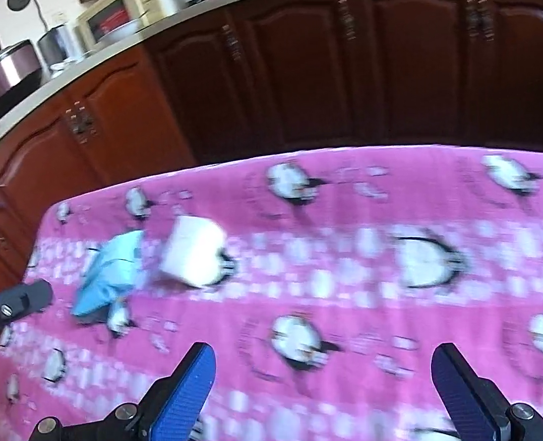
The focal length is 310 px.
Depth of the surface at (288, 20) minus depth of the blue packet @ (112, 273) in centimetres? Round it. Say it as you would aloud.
sixty-two centimetres
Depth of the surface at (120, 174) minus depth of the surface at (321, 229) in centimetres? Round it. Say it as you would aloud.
seventy-eight centimetres
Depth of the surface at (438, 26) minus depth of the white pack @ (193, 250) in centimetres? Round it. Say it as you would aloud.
forty-seven centimetres
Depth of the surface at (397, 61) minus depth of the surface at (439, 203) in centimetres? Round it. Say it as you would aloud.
sixty-six centimetres
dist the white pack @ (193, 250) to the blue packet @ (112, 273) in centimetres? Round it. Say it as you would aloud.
nine centimetres
